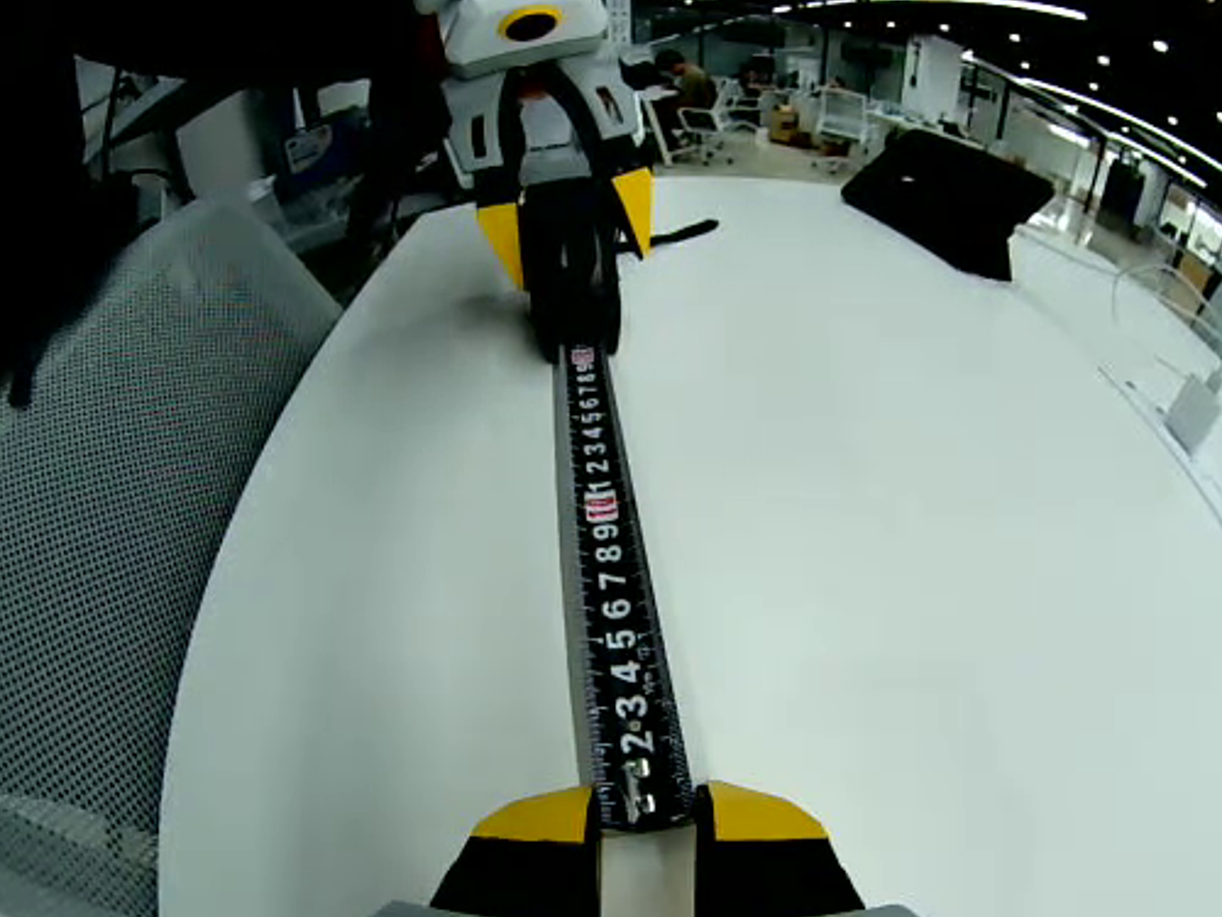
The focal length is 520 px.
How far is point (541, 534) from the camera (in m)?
0.18
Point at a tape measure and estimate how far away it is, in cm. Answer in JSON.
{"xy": [641, 778], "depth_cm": 11.7}
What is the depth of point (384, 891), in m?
0.11
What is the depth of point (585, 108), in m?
0.19
